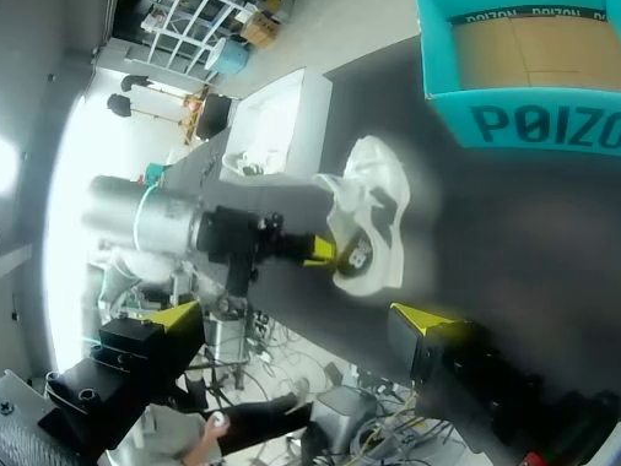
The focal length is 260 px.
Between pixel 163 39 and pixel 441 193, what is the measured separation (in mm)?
5172

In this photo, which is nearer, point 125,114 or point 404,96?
point 404,96

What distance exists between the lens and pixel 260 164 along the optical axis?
0.69m

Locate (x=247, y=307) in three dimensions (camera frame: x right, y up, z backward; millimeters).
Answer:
(-528, -635, -2091)

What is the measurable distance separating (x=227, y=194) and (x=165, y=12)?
3.94 m

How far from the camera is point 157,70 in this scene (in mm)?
3492

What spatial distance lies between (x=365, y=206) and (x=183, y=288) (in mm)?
3303

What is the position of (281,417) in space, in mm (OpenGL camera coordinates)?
(-152, -1087, -1232)

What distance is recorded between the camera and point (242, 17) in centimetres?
232.9

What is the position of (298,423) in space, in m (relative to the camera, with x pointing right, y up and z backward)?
(-0.053, -1.134, -1.230)

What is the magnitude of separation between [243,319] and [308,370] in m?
0.78

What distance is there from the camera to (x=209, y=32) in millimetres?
2724

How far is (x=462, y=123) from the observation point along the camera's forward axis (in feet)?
0.93

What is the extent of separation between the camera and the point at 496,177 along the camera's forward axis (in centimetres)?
31.6

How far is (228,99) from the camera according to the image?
57.40 inches

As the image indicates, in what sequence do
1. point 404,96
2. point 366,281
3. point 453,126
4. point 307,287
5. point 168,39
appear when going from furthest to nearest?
point 168,39, point 307,287, point 404,96, point 366,281, point 453,126

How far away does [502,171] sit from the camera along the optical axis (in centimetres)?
30.7

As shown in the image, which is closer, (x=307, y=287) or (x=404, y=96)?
(x=404, y=96)

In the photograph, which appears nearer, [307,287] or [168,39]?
[307,287]

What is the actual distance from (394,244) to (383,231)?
40 millimetres

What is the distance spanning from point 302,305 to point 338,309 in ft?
0.36

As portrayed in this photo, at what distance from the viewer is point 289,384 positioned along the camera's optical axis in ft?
5.60

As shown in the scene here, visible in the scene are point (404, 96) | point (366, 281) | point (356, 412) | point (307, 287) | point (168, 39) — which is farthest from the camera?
point (168, 39)
